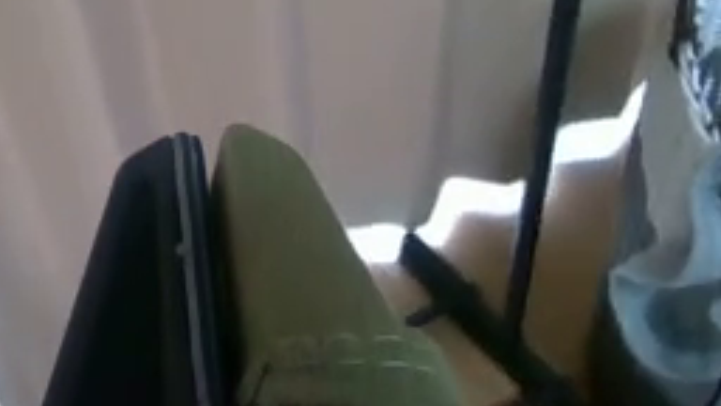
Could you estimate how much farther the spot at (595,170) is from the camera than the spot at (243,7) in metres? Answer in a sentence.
Relative to the camera, the spot at (595,170) is deeper than the spot at (243,7) by 0.507 meters.
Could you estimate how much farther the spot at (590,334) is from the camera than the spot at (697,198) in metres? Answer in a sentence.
Relative to the camera, the spot at (590,334) is deeper than the spot at (697,198) by 0.532 meters.
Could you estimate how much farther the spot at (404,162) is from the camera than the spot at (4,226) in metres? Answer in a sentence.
Relative to the camera, the spot at (404,162) is deeper than the spot at (4,226) by 0.300 meters.
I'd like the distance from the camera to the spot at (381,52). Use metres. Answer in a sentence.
In this image, the depth of the spot at (381,52) is roughly 1.022 meters.
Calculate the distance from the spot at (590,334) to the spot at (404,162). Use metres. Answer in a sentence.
As the crow flies, the spot at (590,334) to the spot at (404,162) is 0.290 meters.
